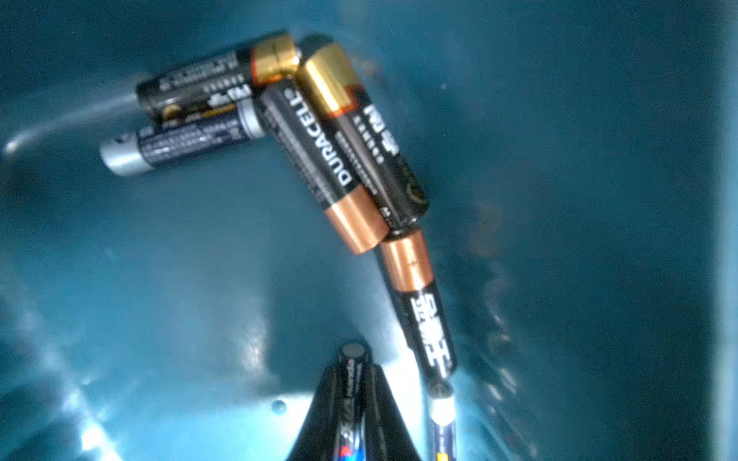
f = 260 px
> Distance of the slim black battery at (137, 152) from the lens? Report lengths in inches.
2.8in
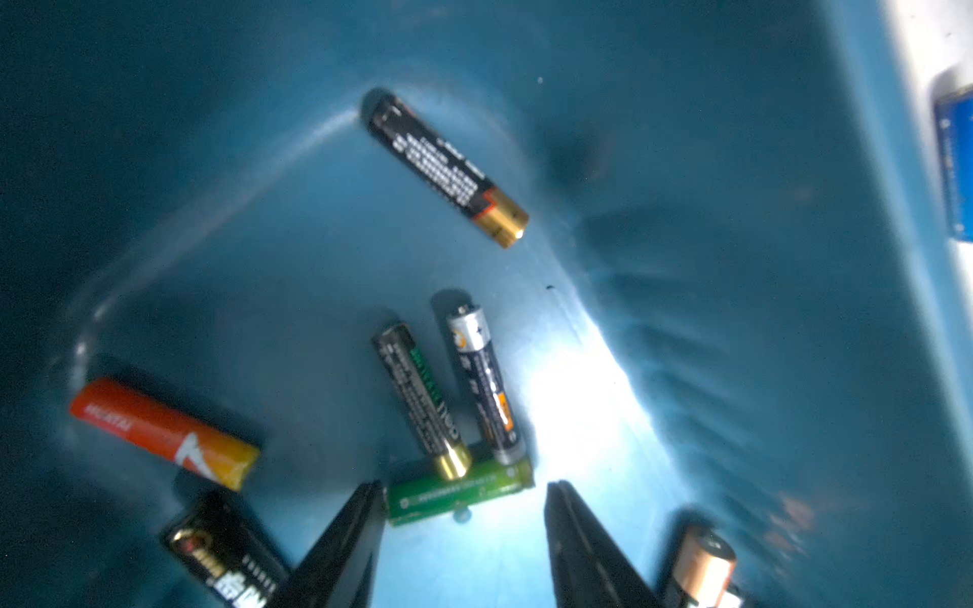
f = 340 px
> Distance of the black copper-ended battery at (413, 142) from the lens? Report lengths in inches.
3.2in
